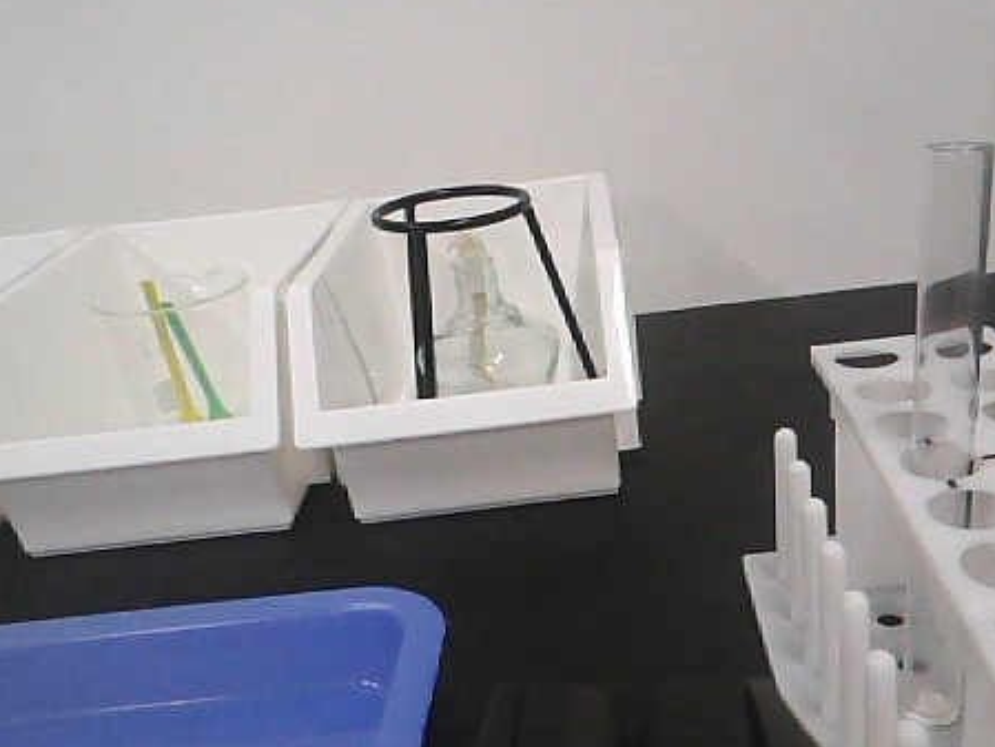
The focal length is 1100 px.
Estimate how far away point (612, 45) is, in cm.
69.9
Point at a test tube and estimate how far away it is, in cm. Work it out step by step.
Pixel: (958, 167)
Endpoints: (938, 477), (961, 144)
Size in pixels = √((961 - 938)² + (477 - 144)²) = 334 px
Physical size ≈ 9.2 cm
Depth = focal length · physical size / size in pixels = 1100 · 9.2 / 334 = 30.3 cm
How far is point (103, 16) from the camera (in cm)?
68.5
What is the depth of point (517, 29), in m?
0.694
